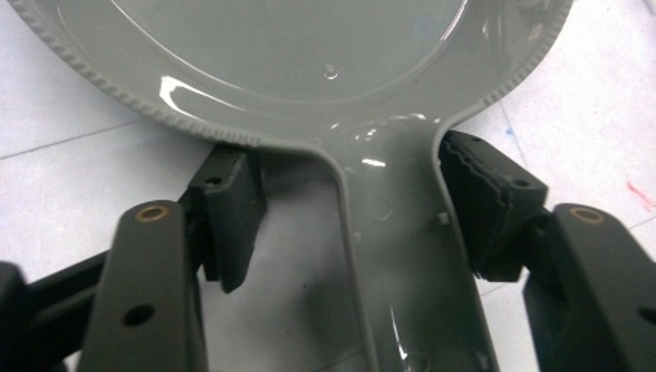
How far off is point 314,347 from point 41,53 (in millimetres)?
125

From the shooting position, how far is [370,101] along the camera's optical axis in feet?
0.36

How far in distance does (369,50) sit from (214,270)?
3.28 inches

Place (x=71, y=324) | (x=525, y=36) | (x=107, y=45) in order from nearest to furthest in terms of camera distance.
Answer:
(x=71, y=324) < (x=107, y=45) < (x=525, y=36)

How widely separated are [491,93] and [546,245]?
0.05 m

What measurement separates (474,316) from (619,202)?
0.09 m

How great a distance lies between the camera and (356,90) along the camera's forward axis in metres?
0.11

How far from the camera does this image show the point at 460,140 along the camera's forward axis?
9.6 centimetres

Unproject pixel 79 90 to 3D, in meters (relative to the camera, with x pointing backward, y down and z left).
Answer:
(-0.104, -0.030, 0.078)

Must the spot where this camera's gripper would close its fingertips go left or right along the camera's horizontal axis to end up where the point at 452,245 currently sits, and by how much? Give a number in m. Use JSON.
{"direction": "right", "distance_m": 0.026}

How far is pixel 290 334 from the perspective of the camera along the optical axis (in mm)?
103

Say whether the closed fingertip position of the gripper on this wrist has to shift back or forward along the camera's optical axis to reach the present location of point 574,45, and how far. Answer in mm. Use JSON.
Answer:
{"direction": "forward", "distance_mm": 26}

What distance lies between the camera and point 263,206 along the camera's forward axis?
10.5 centimetres

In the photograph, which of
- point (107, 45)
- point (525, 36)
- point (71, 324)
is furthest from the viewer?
point (525, 36)

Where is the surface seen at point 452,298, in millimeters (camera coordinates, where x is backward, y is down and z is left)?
(-79, 26, -29)

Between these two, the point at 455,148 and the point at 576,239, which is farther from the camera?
the point at 455,148

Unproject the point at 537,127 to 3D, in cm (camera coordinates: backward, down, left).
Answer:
(-12.5, -2.2, -7.9)

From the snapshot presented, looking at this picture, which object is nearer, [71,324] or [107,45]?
[71,324]

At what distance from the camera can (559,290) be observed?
0.212ft

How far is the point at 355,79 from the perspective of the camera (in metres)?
0.11

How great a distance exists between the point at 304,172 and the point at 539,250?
6.9 cm

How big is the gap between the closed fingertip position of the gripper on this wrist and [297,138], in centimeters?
2.2

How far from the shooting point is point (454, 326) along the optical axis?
7.7 cm

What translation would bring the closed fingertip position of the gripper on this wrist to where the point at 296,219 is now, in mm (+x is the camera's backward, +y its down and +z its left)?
(-1, 15, 15)

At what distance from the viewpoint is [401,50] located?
0.374ft

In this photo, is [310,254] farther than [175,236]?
Yes

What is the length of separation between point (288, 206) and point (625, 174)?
5.07 inches
